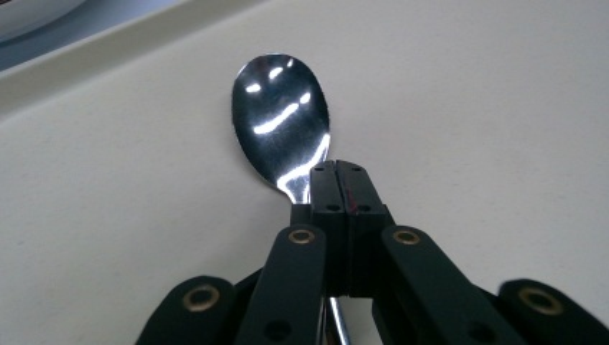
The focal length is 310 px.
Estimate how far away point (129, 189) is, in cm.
11.3
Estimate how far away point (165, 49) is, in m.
0.14
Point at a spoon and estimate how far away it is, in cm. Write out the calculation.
Position in the image: (280, 107)
Edges: (281, 55), (281, 190)
Size in the image = 190 - 55 = 135 px
Actual size ~ 4.4 cm
Distance = focal length * actual size / size in the image = 310 * 4.4 / 135 = 10.1 cm
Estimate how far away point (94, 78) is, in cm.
12.9
